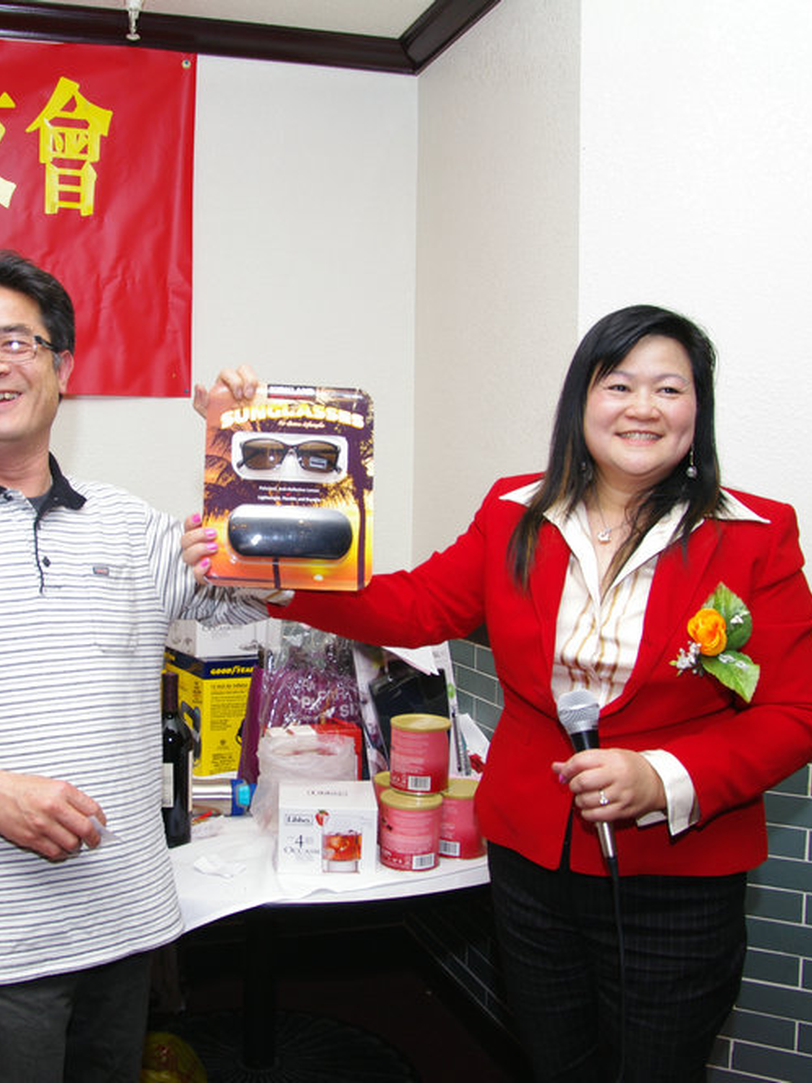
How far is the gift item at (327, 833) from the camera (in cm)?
187.6
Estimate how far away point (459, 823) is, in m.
1.864
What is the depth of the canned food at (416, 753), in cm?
188.6
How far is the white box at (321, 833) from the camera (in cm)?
187.6
